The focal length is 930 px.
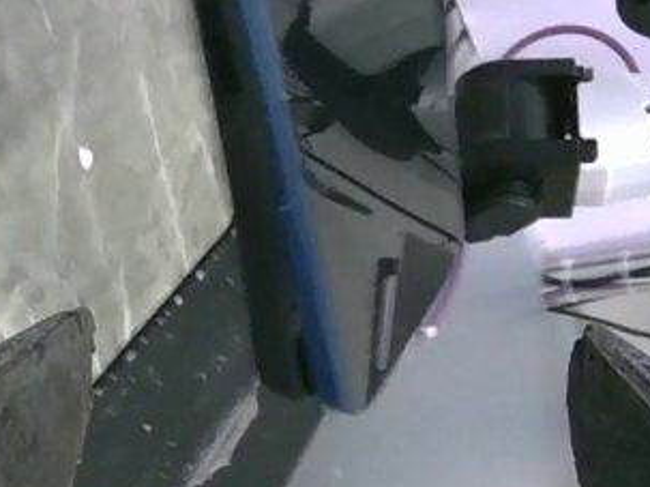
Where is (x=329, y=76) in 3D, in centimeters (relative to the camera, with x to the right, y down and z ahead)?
(0.1, -3.3, 18.0)

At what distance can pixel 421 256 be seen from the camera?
0.224 m

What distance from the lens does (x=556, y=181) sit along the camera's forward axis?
474mm

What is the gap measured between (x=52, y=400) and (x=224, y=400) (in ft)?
1.036

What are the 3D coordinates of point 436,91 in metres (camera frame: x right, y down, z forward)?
(0.027, -0.036, 0.218)

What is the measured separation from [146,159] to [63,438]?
30.2 centimetres

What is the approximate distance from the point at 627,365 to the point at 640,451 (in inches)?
0.52

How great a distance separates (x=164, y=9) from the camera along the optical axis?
45.4cm

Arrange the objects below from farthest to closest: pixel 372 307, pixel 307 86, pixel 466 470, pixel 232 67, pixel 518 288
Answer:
pixel 518 288 → pixel 466 470 → pixel 372 307 → pixel 307 86 → pixel 232 67

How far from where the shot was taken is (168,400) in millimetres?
409

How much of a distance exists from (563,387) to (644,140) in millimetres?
446

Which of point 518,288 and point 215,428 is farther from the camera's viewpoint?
point 518,288

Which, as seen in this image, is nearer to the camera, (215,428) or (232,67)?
(232,67)

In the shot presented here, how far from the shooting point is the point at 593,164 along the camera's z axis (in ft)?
1.521

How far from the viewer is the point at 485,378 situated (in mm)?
712

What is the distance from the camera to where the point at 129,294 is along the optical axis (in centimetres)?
40.2

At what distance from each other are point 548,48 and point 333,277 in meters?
0.640

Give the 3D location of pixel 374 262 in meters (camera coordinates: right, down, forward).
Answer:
(0.011, 0.004, 0.205)

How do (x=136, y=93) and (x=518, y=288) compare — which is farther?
(x=518, y=288)

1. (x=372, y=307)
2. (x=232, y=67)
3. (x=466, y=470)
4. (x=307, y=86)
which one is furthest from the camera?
(x=466, y=470)

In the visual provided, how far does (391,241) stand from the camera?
0.210 m

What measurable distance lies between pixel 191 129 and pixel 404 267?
26.2 cm

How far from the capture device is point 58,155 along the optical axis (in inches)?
14.98
